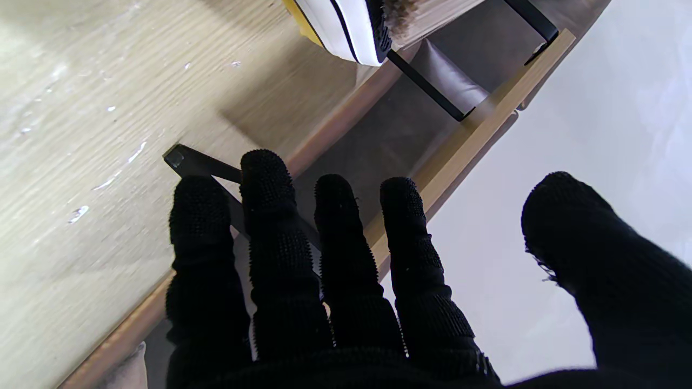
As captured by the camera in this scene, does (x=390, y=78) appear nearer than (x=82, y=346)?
No

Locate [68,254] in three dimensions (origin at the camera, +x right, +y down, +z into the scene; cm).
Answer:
(-20.1, 4.4, 20.5)

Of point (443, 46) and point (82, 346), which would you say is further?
point (443, 46)

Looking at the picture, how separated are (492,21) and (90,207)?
59.6 cm

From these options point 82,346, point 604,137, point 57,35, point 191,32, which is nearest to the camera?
point 57,35

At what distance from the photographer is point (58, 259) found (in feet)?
0.654

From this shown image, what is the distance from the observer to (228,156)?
291 millimetres

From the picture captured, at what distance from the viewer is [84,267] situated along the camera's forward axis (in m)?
0.231

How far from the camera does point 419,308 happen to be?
0.324 ft

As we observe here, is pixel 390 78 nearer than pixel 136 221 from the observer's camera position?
No

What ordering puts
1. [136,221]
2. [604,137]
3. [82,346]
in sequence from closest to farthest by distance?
[136,221] < [82,346] < [604,137]

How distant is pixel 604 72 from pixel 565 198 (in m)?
0.587

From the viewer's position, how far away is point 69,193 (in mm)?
167

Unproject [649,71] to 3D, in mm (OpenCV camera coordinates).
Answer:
(497, -203, 484)

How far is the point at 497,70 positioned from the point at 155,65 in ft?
1.624

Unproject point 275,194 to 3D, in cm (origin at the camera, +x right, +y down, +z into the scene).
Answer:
(-2.5, 0.1, 9.3)

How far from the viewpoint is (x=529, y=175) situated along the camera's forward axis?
0.448m

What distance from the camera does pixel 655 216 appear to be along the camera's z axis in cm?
42.8

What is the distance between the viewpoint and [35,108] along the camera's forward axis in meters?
0.120

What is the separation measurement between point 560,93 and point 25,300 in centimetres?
67.1

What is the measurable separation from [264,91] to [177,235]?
0.634ft

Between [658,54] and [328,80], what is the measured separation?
579 millimetres

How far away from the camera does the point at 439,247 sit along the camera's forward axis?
42.8 centimetres
